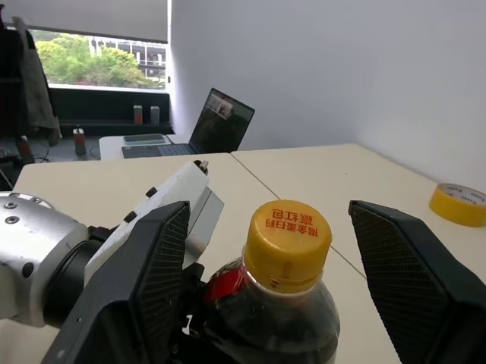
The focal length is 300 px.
Width-wise, the yellow cap at column 290, row 244 comes in at 2.4 centimetres.
Along the camera's viewing axis, the yellow cap at column 290, row 244 is 8.6 centimetres out.
